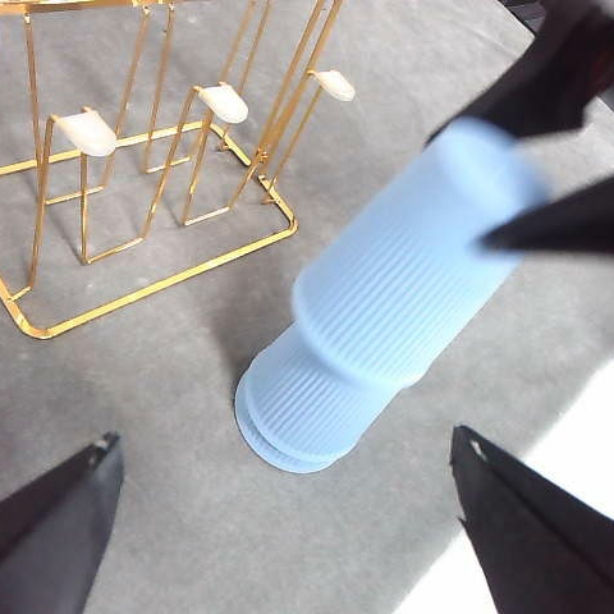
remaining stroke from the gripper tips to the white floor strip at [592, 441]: 30.9 cm
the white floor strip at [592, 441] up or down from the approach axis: down
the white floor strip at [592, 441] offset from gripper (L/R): 25.1 cm to the right
